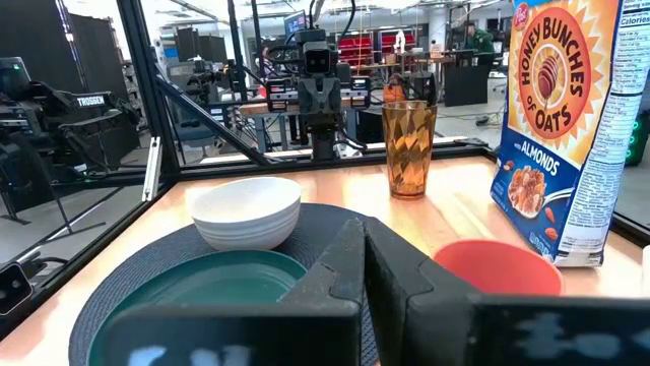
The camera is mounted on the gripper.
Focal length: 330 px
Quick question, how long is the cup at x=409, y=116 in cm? about 16.4cm
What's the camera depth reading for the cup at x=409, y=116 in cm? about 51.1cm
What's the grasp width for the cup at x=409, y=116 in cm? about 7.3cm
